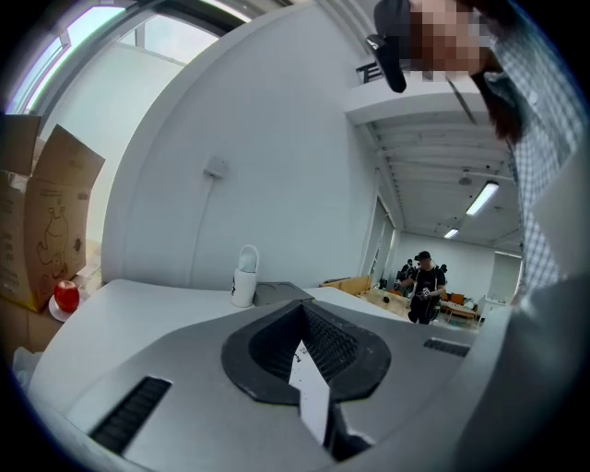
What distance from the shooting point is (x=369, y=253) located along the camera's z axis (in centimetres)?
274.7

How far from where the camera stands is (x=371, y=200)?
186.7cm

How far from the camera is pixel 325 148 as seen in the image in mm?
959

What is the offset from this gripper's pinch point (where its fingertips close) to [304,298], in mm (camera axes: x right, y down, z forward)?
(21, 209, 436)

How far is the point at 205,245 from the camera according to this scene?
525mm

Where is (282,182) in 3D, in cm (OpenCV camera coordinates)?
(-8.5, -29.2, 74.9)

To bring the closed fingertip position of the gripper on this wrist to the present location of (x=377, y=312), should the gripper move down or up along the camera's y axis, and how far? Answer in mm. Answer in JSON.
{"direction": "down", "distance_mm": 360}

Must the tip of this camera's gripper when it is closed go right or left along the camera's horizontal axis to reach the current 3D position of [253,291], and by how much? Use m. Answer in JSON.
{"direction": "left", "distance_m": 0.167}

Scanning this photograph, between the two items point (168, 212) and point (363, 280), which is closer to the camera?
point (168, 212)

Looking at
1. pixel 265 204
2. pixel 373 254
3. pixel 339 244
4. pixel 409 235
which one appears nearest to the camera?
pixel 265 204

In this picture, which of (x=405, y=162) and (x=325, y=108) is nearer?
(x=325, y=108)

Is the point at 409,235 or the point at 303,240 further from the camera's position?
the point at 409,235

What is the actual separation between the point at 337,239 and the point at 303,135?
2.994ft

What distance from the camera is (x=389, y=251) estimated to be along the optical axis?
4456 millimetres

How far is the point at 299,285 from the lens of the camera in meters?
0.983

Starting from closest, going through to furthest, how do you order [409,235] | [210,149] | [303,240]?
1. [210,149]
2. [303,240]
3. [409,235]

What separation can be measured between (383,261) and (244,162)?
15.667 ft

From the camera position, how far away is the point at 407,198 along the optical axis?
2.781 metres

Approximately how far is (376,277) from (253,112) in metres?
4.542

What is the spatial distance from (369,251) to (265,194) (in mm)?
2677

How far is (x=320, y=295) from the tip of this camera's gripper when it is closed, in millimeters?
712

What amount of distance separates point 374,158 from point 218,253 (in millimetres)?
2179

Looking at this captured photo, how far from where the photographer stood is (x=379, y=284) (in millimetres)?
3941

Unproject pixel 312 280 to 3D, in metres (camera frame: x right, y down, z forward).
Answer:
(0.115, 0.369, 1.085)

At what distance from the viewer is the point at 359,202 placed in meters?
1.551

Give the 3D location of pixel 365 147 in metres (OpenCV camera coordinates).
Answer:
(0.867, -1.116, 1.509)

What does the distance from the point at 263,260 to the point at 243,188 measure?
0.386 meters
